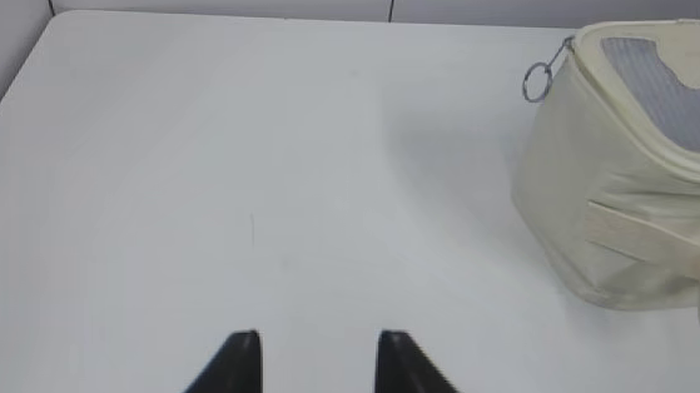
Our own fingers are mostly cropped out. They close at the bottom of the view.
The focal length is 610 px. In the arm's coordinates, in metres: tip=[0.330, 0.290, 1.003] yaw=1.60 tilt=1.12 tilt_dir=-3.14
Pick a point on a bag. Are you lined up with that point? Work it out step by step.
Bag: pixel (605, 203)
Going straight down, the gripper lands: below the image
Error right in the image ≈ 0.188 m
Error up in the image ≈ 0.206 m
Image right, in the arm's axes = (cos(yaw), sin(yaw)) = (cos(1.60), sin(1.60)) = (-0.029, 1.000)
Image up, in the arm's axes = (-sin(yaw), cos(yaw)) = (-1.000, -0.029)
Move = error right * image right + error up * image up = 0.188 * (-0.029, 1.000) + 0.206 * (-1.000, -0.029) = (-0.211, 0.182) m
New position = tip + move = (0.330, 0.290) + (-0.211, 0.182) = (0.119, 0.472) m
Length of the move = sqrt((-0.211)^2 + 0.182^2) = 0.279 m
Lined up (within 0.02 m)? 0.279 >= 0.02, so no
